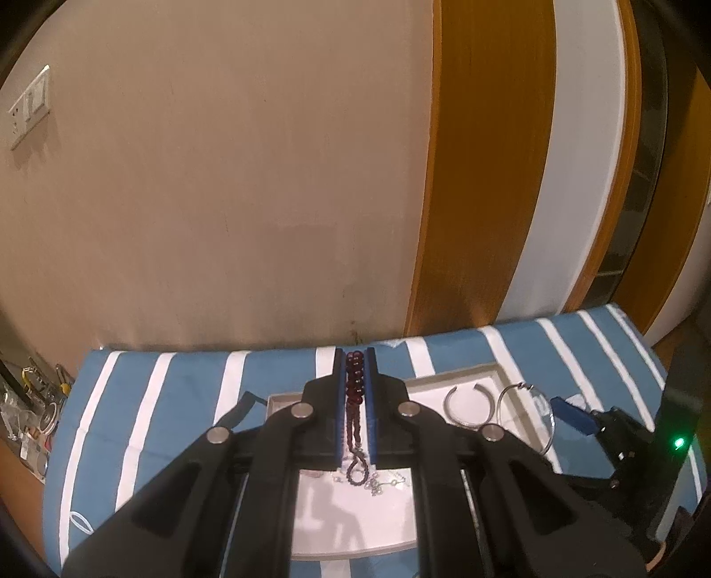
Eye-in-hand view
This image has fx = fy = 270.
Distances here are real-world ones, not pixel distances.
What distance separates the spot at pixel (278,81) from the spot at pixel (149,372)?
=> Just about 43.3 cm.
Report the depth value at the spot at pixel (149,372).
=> It's about 32.4 cm away.
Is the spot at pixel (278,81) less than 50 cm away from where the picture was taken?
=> Yes.
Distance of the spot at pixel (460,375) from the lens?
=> Maybe 32.0 cm.
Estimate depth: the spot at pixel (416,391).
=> Close to 31.9 cm.
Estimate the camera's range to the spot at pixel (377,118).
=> It's roughly 23.7 cm from the lens.
